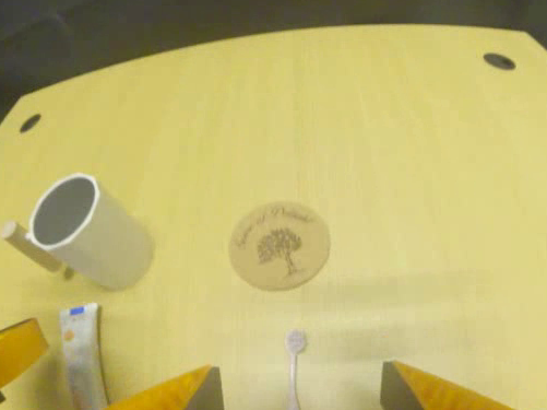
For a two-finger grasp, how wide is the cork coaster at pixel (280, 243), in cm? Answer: approximately 8.3cm
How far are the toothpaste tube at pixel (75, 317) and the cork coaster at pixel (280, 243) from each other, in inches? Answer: approximately 8.0in
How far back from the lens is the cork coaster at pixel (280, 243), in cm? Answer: approximately 28.6cm
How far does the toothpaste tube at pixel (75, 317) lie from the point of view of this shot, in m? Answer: approximately 0.257m
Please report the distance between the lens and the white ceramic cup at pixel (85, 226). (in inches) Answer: approximately 8.2in
